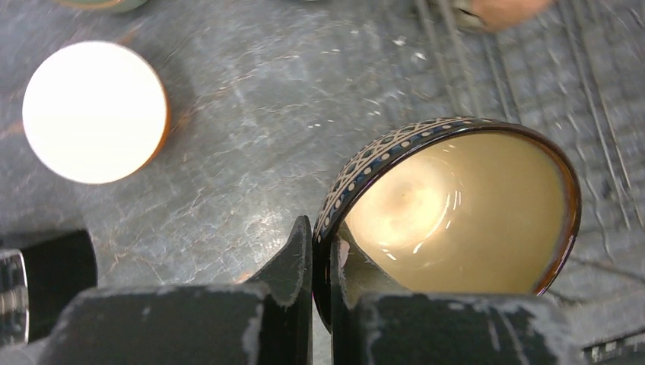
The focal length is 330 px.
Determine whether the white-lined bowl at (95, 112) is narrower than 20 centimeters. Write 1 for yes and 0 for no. 1
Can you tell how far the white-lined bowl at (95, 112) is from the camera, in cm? 27.2 centimeters
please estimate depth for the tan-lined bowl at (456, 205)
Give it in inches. 6.8 inches
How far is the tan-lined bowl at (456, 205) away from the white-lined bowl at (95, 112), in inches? 11.4 inches
